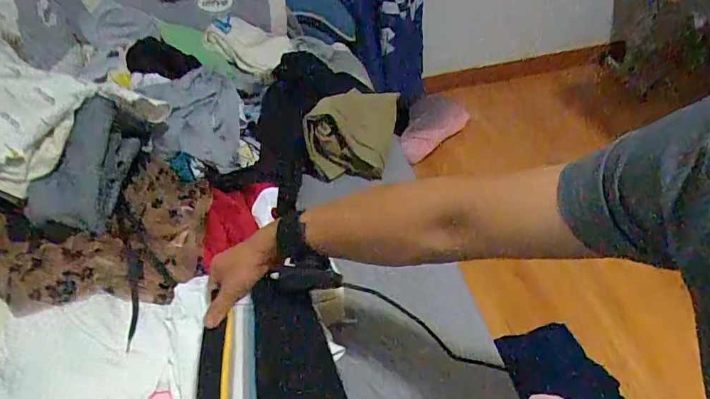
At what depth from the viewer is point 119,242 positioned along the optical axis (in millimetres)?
713

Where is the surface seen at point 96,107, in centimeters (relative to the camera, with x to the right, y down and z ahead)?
(-38.3, -13.5, 71.9)

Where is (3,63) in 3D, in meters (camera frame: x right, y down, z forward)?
(-0.488, -0.188, 0.675)

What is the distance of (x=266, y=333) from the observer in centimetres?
59.6

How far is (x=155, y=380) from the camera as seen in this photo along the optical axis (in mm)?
635

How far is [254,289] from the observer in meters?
0.58

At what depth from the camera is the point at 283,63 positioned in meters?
1.08

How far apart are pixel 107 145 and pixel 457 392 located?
0.62 metres

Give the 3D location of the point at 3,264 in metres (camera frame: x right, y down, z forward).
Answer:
(-0.472, 0.088, 0.650)

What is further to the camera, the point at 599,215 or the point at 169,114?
the point at 169,114

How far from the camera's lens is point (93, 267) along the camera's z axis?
2.231ft

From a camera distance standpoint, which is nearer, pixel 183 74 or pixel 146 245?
pixel 146 245

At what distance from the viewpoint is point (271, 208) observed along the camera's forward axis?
806 mm

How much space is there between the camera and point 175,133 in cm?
83.6

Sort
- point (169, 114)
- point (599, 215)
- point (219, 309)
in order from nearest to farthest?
point (599, 215) < point (219, 309) < point (169, 114)

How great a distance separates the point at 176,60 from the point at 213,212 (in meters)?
0.36

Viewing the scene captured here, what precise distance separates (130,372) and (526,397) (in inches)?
26.46

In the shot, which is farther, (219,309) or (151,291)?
(151,291)

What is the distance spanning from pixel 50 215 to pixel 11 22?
367 millimetres

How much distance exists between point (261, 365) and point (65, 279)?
30.3cm

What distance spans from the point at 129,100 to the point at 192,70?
22.4 cm

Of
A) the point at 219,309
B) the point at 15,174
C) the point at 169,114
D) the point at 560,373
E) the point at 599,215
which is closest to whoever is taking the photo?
the point at 599,215

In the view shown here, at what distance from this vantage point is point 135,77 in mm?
946
